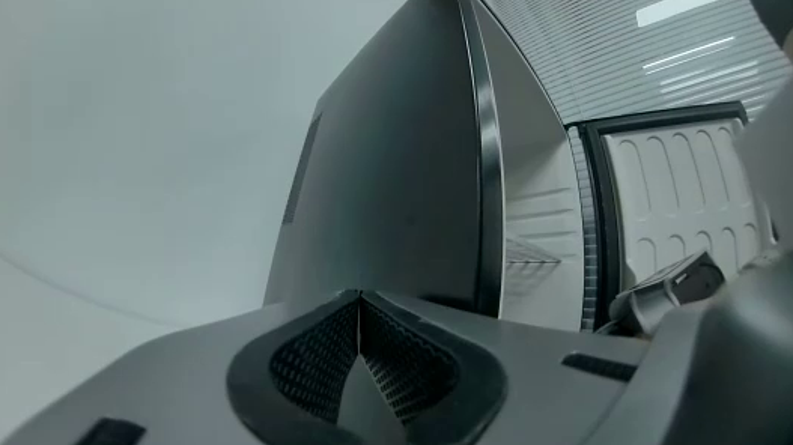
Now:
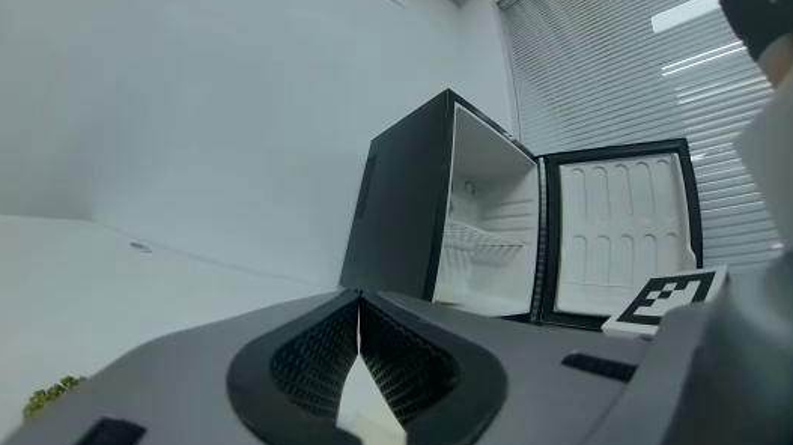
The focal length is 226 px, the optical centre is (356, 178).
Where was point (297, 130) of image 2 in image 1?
[200, 81]
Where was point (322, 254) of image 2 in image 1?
[230, 287]
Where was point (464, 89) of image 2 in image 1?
hidden
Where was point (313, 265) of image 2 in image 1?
[215, 305]
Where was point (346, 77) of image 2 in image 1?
[289, 22]
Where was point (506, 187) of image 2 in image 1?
[525, 172]
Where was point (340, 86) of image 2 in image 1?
[279, 31]
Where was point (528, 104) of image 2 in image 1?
hidden
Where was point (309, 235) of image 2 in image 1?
[205, 253]
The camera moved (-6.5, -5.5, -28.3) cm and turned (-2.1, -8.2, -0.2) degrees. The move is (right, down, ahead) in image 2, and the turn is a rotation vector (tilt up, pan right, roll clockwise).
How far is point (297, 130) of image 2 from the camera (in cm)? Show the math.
Same point in image 1: (200, 81)
Lens distortion: too large to triangulate
Depth by eye ≈ 69.7 cm
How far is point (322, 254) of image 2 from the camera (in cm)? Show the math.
Same point in image 1: (230, 287)
Lens distortion: too large to triangulate
Depth by eye ≈ 65.8 cm
